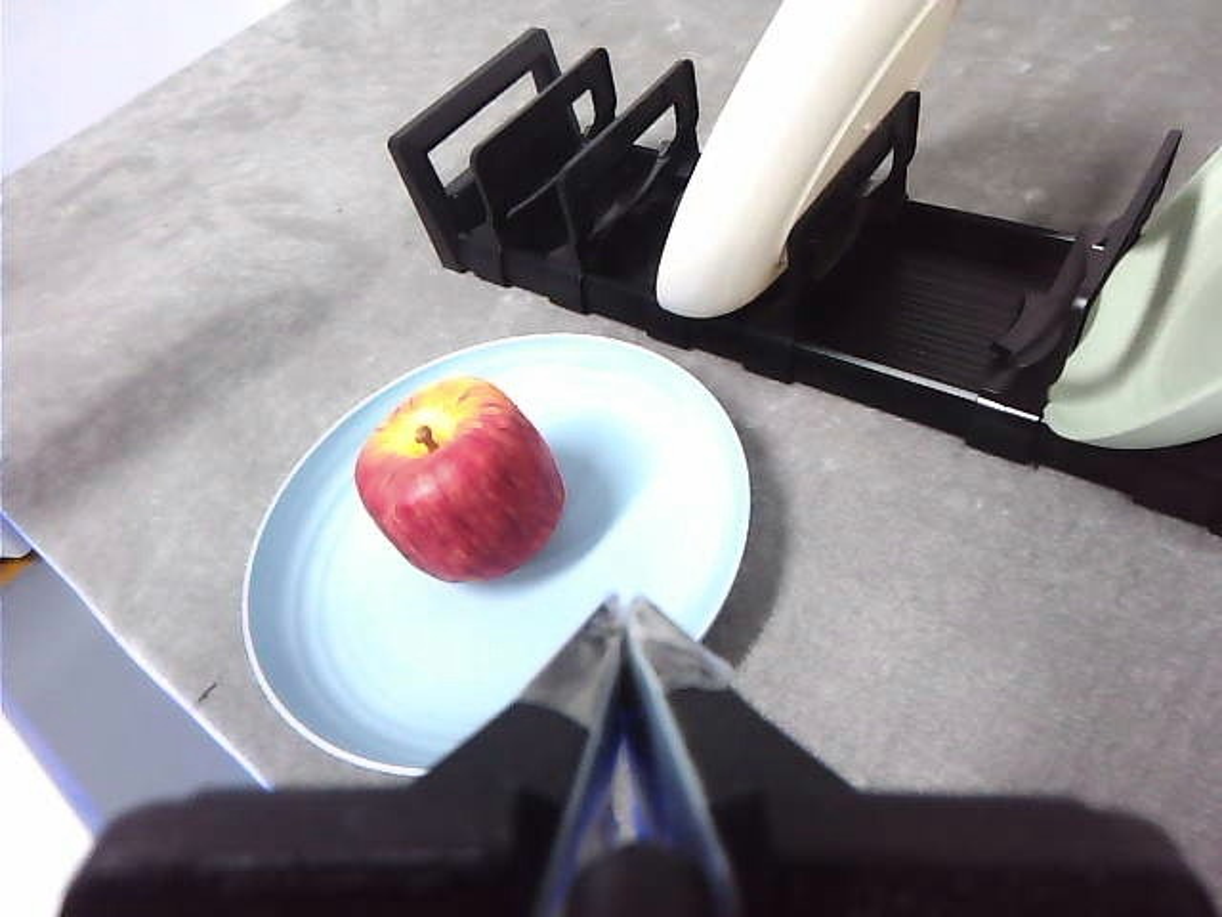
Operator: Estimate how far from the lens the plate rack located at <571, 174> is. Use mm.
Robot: Somewhere near 386 millimetres.
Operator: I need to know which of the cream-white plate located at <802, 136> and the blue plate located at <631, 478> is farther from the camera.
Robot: It would be the blue plate.
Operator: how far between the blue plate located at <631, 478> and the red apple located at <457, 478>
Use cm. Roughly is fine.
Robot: Around 9 centimetres.
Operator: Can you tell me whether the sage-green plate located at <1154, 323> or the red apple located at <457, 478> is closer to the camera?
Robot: Pretty sure it's the red apple.
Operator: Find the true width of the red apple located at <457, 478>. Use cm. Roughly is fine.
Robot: About 6 centimetres.
